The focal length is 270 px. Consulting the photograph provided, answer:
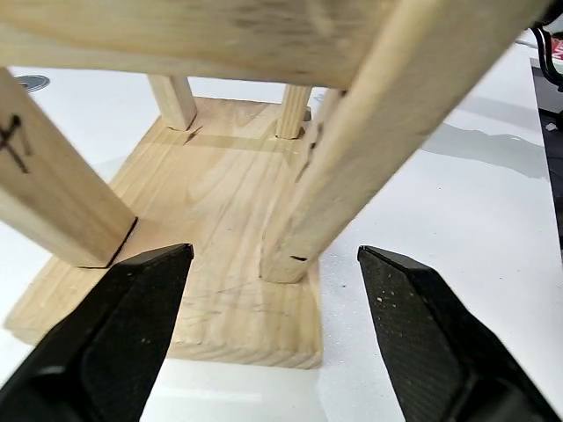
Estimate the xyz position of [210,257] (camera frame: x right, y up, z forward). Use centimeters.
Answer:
(-4.1, -1.6, 15.3)

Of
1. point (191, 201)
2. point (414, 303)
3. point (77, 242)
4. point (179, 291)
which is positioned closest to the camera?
point (414, 303)

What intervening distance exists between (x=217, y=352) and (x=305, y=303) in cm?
4.9

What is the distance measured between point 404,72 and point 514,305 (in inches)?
7.45

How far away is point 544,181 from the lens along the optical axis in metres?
0.269

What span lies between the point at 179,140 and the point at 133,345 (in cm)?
20.3

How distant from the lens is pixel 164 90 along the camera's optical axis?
212 millimetres

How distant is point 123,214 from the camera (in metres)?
0.156

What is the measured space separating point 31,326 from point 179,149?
15.2cm

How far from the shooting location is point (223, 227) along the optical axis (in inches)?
6.64

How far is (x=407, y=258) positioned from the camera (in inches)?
3.26

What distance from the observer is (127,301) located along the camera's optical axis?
60mm

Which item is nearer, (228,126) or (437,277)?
(437,277)

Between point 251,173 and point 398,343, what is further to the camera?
point 251,173

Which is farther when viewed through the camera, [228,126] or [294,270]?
[228,126]

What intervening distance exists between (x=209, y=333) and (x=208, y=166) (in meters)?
0.130

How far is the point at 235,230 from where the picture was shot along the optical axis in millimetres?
167

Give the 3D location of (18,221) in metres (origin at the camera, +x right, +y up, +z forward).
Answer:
(-0.108, 0.003, 0.108)

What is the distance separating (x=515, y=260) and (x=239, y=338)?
20.7 centimetres

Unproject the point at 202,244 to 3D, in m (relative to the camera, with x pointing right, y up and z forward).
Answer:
(-0.047, -0.009, 0.159)

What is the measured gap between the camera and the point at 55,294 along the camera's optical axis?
137 millimetres

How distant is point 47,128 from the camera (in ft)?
0.352

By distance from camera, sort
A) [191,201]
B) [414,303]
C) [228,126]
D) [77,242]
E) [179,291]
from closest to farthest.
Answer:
[414,303] → [179,291] → [77,242] → [191,201] → [228,126]
